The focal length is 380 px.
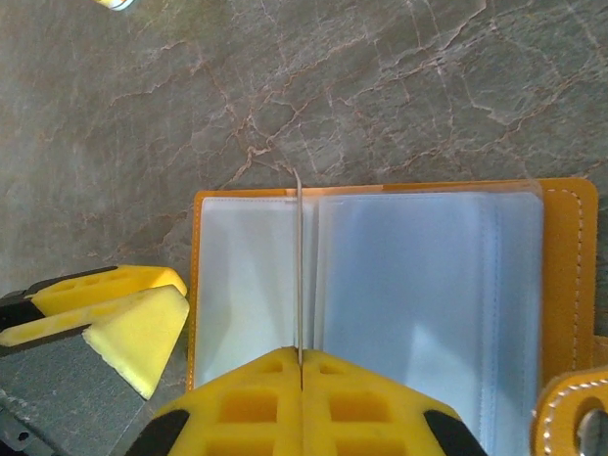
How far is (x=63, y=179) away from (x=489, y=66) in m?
0.31

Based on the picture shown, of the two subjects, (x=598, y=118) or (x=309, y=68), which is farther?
(x=309, y=68)

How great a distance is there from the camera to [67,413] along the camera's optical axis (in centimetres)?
13.2

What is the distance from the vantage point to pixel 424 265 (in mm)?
114

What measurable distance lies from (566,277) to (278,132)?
0.12 meters

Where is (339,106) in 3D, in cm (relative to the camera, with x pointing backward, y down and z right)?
(-14.6, -4.7, 1.3)

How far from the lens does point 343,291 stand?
0.432ft

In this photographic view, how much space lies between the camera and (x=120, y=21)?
0.832ft

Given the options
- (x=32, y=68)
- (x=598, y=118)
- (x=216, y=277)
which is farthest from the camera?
(x=32, y=68)

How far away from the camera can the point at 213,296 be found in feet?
0.57

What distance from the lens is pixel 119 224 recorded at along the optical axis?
0.25 metres

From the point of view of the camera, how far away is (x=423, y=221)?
11.4cm

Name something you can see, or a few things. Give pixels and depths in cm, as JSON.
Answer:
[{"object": "card holder", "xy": [566, 276], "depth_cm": 9.7}]

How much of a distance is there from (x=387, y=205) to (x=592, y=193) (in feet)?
0.17

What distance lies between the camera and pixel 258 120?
0.564 ft

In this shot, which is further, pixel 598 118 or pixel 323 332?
pixel 323 332

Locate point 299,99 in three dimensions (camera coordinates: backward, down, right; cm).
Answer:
(-15.8, -5.3, -0.2)
